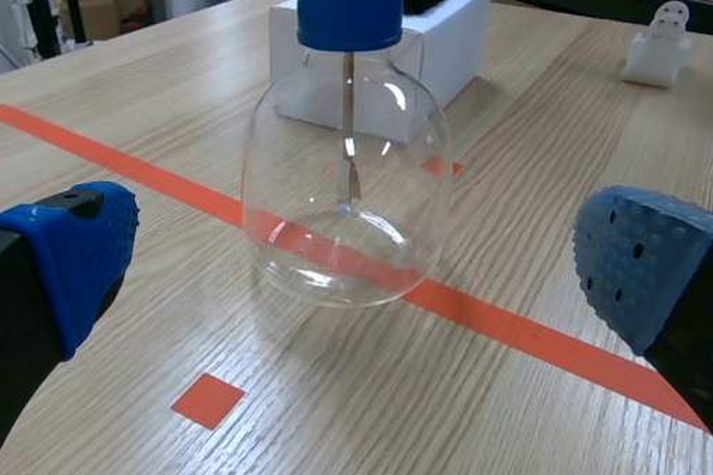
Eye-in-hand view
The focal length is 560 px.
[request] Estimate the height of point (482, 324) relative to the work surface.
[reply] 0.0 centimeters
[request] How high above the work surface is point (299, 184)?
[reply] 6.7 centimeters
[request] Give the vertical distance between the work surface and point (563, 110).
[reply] 0.0 centimeters
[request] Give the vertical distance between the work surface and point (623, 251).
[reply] 11.7 centimeters
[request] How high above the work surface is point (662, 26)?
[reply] 5.0 centimeters
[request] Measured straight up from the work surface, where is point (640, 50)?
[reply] 2.8 centimeters
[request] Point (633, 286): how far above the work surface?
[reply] 11.4 centimeters
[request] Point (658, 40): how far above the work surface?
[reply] 3.9 centimeters
